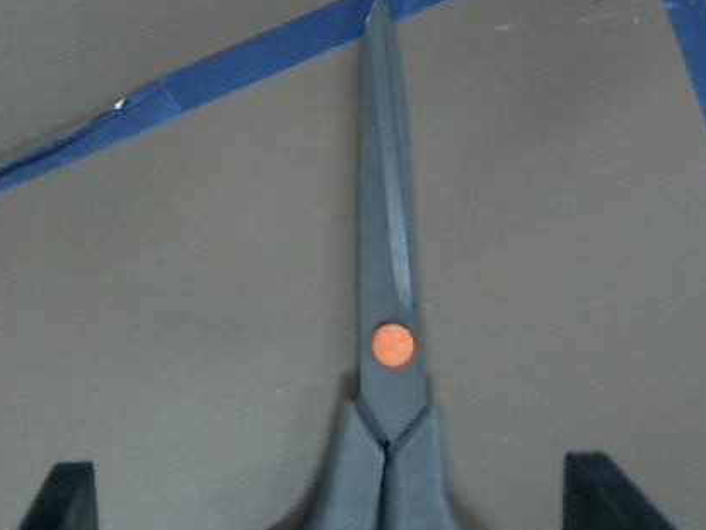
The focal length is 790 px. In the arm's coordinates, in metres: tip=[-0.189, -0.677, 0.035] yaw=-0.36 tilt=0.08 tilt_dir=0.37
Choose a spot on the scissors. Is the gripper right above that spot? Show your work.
Scissors: at (386, 339)
Where the gripper would land: (307, 417)
Gap right in the image ~ 0.018 m
Gap up in the image ~ 0.021 m
Image right, in the arm's axes = (cos(yaw), sin(yaw)) = (cos(-0.36), sin(-0.36)) = (0.936, -0.352)
Image up, in the arm's axes = (-sin(yaw), cos(yaw)) = (0.352, 0.936)
Move = gap right * image right + gap up * image up = 0.018 * (0.936, -0.352) + 0.021 * (0.352, 0.936) = (0.024, 0.013) m
New position = tip + move = (-0.189, -0.677) + (0.024, 0.013) = (-0.165, -0.664) m
Distance to move = sqrt(0.024**2 + 0.013**2) = 0.027 m
Lined up (within 0.02 m)? 0.027 >= 0.02, so no
